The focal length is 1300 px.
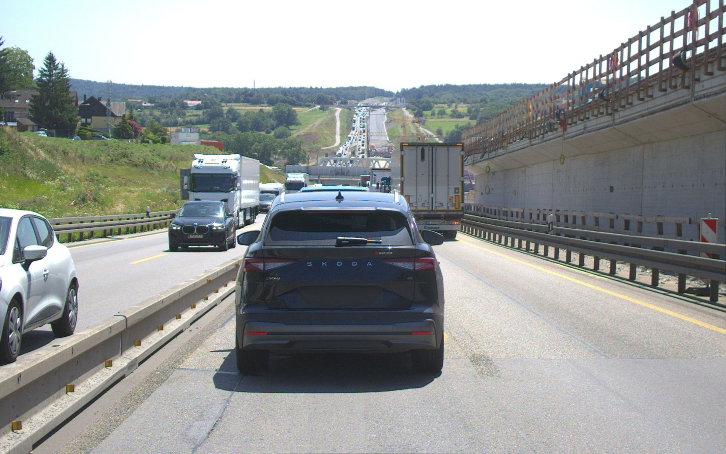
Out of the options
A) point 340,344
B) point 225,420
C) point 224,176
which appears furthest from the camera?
point 224,176

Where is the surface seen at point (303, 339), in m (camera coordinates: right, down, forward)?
(-0.45, 0.93, 10.33)

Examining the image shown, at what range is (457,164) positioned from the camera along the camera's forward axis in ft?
172

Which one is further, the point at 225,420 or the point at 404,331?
the point at 404,331

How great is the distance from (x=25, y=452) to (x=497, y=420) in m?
3.36

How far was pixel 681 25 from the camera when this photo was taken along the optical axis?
33.0m

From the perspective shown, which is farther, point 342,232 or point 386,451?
point 342,232

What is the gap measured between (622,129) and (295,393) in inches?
1315

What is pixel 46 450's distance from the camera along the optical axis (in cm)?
792

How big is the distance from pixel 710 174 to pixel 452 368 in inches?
1000

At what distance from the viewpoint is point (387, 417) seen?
30.2ft

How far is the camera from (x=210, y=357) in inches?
497

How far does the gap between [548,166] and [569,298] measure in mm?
46860

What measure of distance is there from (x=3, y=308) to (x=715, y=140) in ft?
83.4

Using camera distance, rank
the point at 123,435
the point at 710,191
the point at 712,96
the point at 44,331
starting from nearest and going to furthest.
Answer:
the point at 123,435
the point at 44,331
the point at 712,96
the point at 710,191

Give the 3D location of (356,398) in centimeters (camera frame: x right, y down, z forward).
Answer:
(-3, 136, 1009)

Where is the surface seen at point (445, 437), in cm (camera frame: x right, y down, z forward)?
(55, 139, 841)

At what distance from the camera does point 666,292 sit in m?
22.5

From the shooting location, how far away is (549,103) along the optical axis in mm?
58275

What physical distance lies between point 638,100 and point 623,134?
15.7ft

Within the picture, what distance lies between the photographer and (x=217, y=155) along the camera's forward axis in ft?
231

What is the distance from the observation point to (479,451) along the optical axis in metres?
8.02

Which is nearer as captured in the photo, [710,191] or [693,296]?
[693,296]
